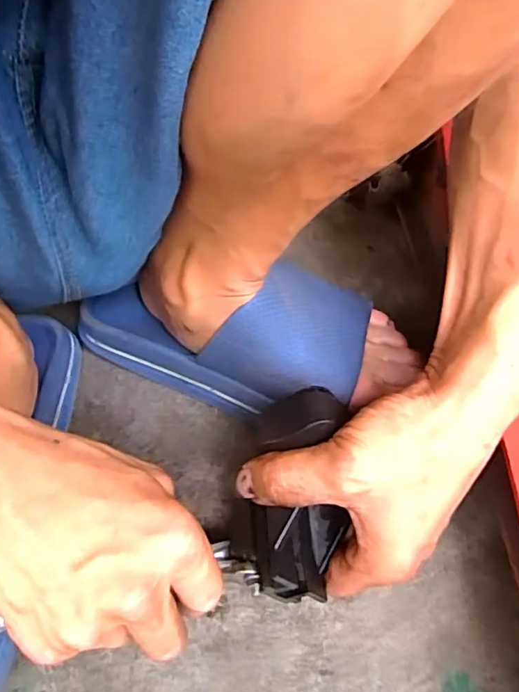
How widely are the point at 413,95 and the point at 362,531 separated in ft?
0.625

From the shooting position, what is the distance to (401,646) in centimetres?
28.4

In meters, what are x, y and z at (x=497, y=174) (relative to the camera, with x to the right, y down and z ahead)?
(0.123, -0.089, 0.265)

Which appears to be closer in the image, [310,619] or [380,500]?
[380,500]

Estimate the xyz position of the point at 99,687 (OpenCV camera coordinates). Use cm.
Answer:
(-8.1, 17.2, 27.1)

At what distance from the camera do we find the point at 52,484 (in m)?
0.219

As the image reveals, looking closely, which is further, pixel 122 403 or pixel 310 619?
pixel 122 403

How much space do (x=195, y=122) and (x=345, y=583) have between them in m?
0.225

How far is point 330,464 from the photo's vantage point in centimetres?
24.1

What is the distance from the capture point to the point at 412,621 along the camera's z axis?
291 mm

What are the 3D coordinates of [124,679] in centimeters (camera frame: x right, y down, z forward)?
(-7.0, 17.0, 27.4)

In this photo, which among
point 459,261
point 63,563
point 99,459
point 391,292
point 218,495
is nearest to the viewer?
point 63,563

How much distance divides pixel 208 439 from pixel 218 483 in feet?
0.109

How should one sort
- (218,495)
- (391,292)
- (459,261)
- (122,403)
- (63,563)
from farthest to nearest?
(391,292) > (122,403) > (218,495) > (459,261) > (63,563)

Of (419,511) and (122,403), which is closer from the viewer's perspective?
(419,511)

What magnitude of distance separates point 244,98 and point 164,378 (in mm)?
264

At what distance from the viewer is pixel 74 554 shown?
0.210 meters

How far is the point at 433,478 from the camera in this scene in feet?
0.788

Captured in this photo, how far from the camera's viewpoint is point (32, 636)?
8.41 inches

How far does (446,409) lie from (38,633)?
0.196 metres

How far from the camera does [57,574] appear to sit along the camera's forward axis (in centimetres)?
20.8

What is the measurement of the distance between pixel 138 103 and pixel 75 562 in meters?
0.183

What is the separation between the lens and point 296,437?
10.39 inches
